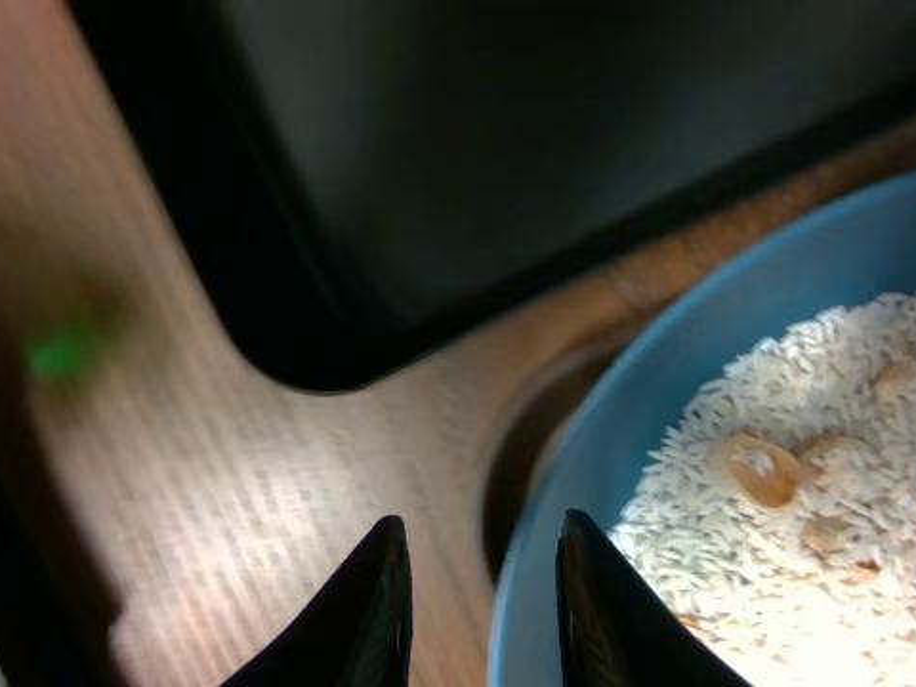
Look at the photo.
the rice at pixel (876, 476) sideways correction - Right 3.7in
